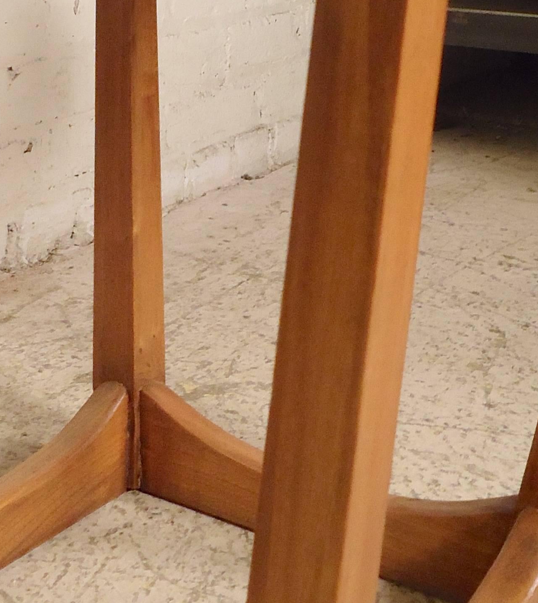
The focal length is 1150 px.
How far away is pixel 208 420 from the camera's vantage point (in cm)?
103

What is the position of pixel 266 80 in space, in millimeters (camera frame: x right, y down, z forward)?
(-6, -390, 2033)

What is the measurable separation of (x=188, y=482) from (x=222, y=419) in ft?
0.57

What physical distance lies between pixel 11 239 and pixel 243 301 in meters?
0.33

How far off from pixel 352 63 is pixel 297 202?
6 centimetres

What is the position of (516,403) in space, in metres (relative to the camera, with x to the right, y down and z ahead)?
(0.26, 0.11, 1.23)

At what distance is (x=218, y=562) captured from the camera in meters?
0.92

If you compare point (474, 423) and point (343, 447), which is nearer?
point (343, 447)

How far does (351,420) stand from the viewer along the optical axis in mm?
462

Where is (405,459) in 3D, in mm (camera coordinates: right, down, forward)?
(128, 150, 1104)

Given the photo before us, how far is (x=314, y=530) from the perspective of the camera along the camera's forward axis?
48 centimetres

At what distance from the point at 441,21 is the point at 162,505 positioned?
2.13ft

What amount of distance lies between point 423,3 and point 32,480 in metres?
0.60

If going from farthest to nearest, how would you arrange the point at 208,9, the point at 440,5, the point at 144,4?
the point at 208,9 > the point at 144,4 > the point at 440,5

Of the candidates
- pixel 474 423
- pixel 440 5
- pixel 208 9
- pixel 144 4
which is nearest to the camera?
pixel 440 5

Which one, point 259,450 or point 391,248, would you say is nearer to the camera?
point 391,248

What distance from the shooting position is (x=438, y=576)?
0.89 metres

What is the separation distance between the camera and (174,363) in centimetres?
129

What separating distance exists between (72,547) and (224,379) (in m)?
0.36

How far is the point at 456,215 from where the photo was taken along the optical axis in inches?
73.0

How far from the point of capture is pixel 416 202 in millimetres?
461

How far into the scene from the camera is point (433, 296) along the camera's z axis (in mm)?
1519
